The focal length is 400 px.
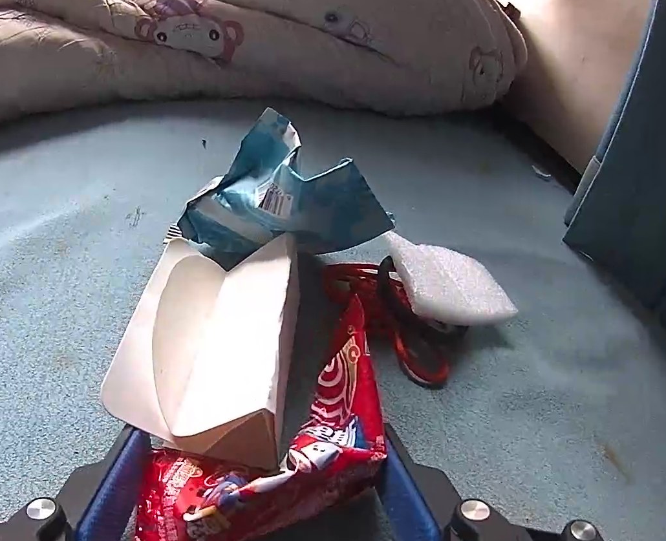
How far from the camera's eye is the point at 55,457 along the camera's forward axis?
9.3 centimetres

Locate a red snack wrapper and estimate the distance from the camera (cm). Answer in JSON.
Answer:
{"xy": [267, 487], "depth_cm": 8.1}

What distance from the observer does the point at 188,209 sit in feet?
0.513

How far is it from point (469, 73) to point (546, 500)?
44.9 centimetres

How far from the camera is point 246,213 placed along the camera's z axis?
0.147 m

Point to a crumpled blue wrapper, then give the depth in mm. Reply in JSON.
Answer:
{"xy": [286, 203], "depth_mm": 139}

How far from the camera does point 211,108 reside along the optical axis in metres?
0.361

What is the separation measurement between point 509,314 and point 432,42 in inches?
13.05

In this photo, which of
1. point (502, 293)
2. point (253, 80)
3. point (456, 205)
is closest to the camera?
point (502, 293)

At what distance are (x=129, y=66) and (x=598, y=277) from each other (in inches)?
18.08

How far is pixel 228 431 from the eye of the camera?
87mm

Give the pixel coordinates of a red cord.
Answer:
(412, 358)

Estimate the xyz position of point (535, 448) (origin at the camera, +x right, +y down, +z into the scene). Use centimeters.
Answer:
(9.0, 7.0, 14.3)

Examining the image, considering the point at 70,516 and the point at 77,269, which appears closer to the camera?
the point at 70,516

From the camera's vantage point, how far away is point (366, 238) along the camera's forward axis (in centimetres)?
15.7

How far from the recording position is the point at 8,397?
10.2 centimetres

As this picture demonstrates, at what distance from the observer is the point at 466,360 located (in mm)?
173

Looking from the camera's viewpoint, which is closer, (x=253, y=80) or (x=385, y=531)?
(x=385, y=531)

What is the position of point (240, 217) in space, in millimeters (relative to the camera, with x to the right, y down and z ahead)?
(-35, -21, 149)

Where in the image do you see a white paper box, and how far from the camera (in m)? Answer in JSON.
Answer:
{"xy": [215, 345], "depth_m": 0.111}

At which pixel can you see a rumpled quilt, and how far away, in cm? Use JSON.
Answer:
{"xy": [138, 28], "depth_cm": 30.5}
